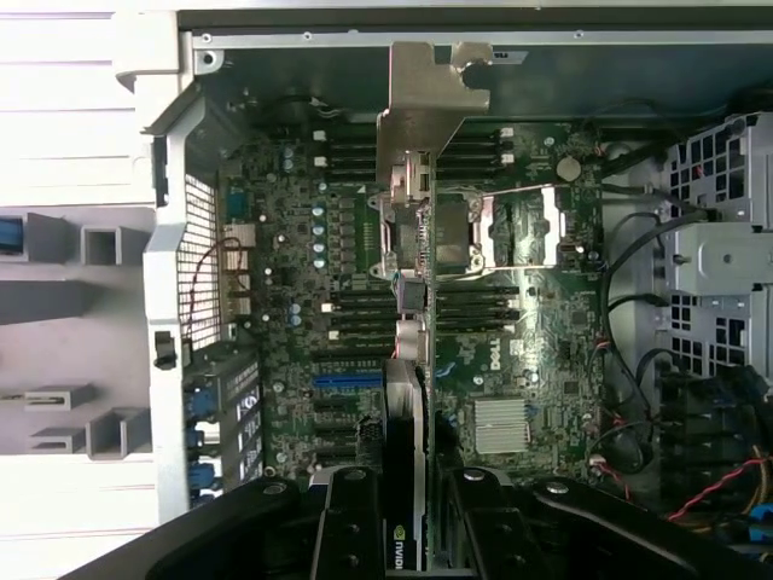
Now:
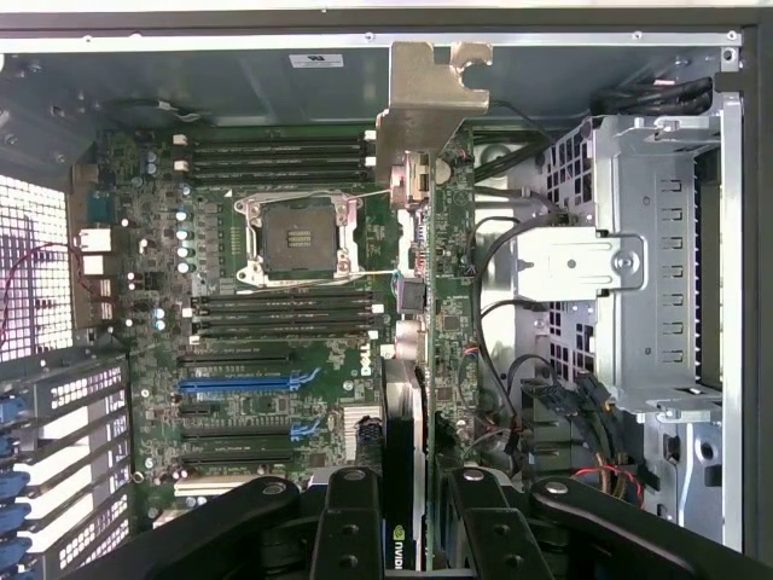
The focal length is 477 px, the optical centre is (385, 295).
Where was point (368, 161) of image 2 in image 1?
[505, 158]
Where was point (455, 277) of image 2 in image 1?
[582, 273]
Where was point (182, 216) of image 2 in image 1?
[319, 212]
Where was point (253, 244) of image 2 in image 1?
[386, 240]
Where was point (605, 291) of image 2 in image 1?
[758, 286]
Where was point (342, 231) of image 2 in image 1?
[476, 227]
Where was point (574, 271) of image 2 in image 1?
[730, 265]
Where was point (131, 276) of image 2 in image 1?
[268, 271]
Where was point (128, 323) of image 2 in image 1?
[265, 318]
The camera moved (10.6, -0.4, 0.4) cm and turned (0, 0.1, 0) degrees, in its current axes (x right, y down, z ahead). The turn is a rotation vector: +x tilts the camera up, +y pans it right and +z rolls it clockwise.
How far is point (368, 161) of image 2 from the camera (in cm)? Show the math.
Match in image 1: (505, 158)
Lens distortion: small
With the camera's turn undone = (505, 158) rotated by (0, -0.1, 0) degrees = (504, 158)
Disparity in x = 504 - 368 = 136 px
Pixels from centre = 504 - 385 = 119 px
Depth = (focal length * move right - pixels from centre * move ahead) / disparity = (477 * 10.6 - 119 * 0.4) / 136 = (5056.2 - 47.6) / 136 = 5008.6 / 136 = 36.8 cm
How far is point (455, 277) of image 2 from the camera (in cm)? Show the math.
Match in image 1: (582, 273)
Lens distortion: small
With the camera's turn undone = (582, 273) rotated by (0, -0.1, 0) degrees = (581, 273)
Disparity in x = 581 - 455 = 126 px
Pixels from centre = 581 - 385 = 196 px
Depth = (focal length * move right - pixels from centre * move ahead) / disparity = (477 * 10.6 - 196 * 0.4) / 126 = (5056.2 - 78.4) / 126 = 4977.8 / 126 = 39.5 cm
